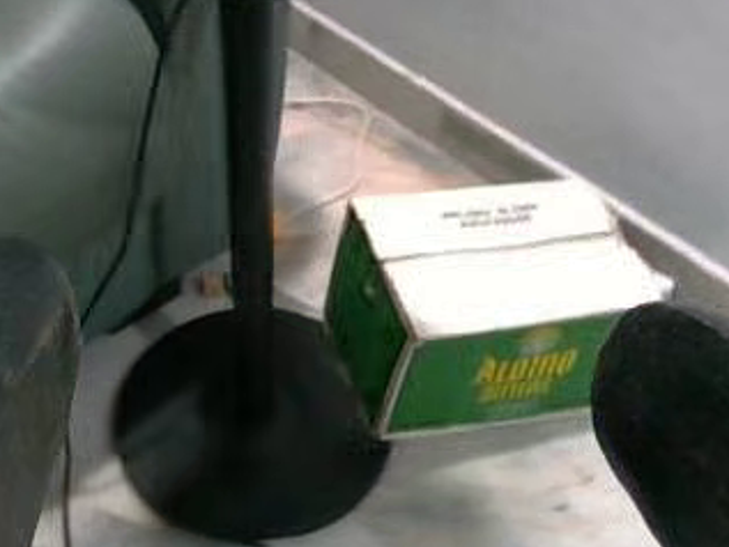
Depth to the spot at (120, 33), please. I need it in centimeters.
71
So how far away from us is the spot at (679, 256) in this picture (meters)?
1.11
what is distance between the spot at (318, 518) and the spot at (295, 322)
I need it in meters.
0.24
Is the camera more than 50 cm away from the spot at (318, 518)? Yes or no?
Yes
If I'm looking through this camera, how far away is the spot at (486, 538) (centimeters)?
92
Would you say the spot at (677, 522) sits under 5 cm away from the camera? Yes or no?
No
